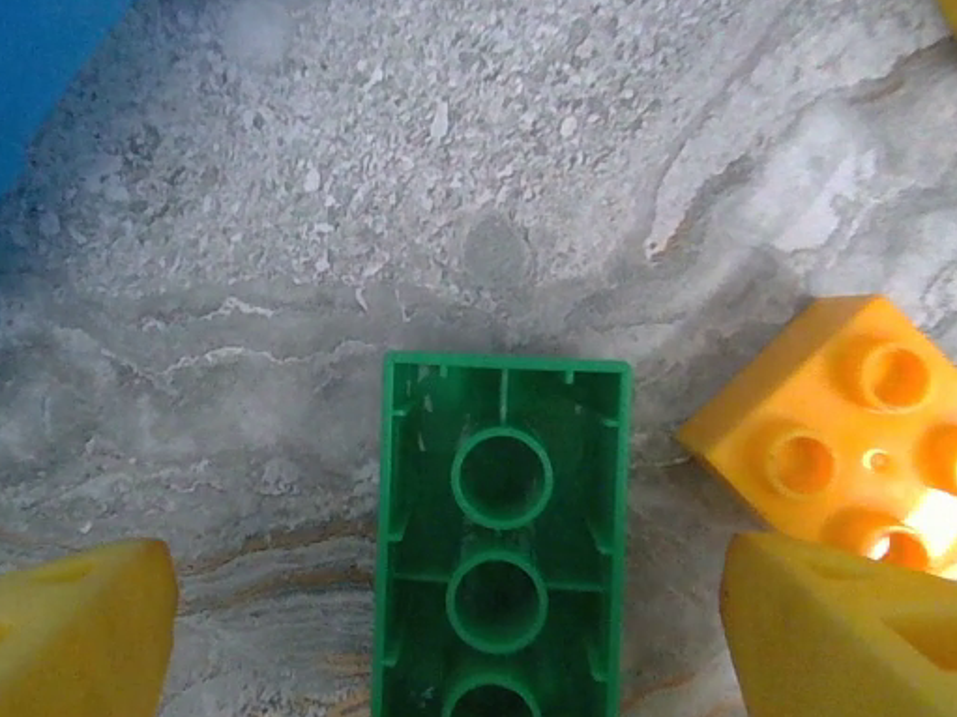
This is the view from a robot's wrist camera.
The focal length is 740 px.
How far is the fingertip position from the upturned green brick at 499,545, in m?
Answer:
0.009 meters
